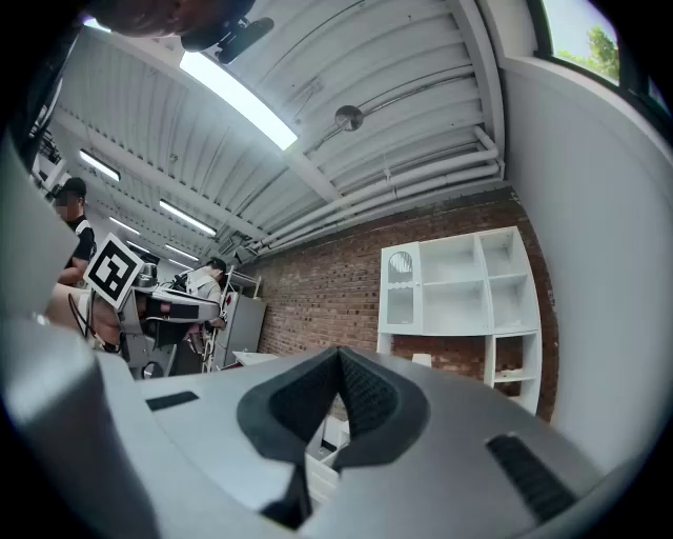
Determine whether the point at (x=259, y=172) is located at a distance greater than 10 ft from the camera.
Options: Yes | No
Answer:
No
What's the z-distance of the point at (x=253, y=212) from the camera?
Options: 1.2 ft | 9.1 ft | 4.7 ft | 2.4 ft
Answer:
9.1 ft
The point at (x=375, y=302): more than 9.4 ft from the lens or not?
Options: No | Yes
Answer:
No
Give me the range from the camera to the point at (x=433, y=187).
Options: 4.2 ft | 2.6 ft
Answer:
4.2 ft
